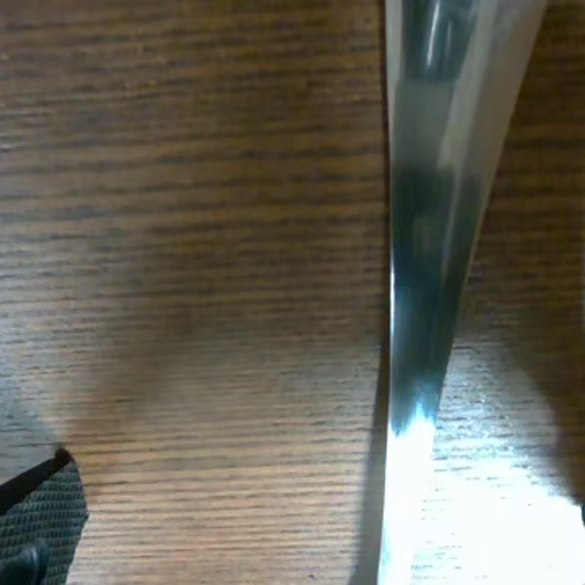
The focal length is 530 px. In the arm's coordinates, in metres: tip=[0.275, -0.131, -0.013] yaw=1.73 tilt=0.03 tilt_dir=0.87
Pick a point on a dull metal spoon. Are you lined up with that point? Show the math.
Dull metal spoon: at (459, 41)
Going straight down, the gripper lands at: (325, 481)
Error right in the image ~ 0.016 m
Error up in the image ~ 0.071 m
Image right, in the arm's axes = (cos(yaw), sin(yaw)) = (cos(1.73), sin(1.73)) = (-0.159, 0.987)
Image up, in the arm's axes = (-sin(yaw), cos(yaw)) = (-0.987, -0.159)
Move = error right * image right + error up * image up = 0.016 * (-0.159, 0.987) + 0.071 * (-0.987, -0.159) = (-0.073, 0.005) m
New position = tip + move = (0.275, -0.131) + (-0.073, 0.005) = (0.202, -0.126) m
Distance to move = sqrt((-0.073)**2 + 0.005**2) = 0.073 m
Lined up (within 0.02 m)? 0.073 >= 0.02, so no
